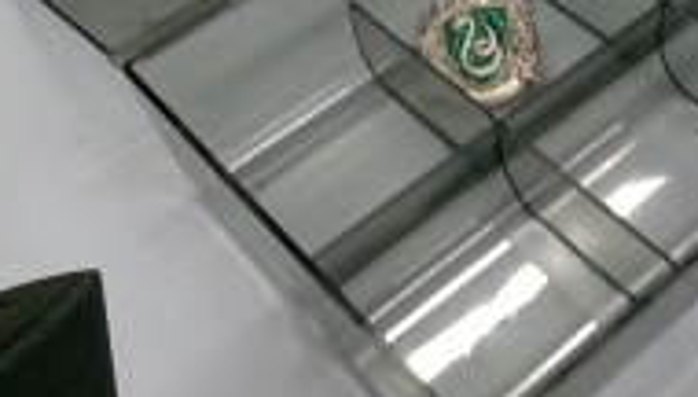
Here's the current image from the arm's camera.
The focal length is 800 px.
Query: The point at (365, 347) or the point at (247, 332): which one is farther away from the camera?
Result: The point at (247, 332).
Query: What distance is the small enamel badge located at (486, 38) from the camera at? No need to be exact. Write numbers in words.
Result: Twenty-four centimetres.
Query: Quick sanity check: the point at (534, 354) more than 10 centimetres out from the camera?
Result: Yep.
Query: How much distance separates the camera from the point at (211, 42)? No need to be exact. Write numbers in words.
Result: Twenty-one centimetres.
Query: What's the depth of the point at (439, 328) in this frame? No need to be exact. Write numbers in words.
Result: Nineteen centimetres.
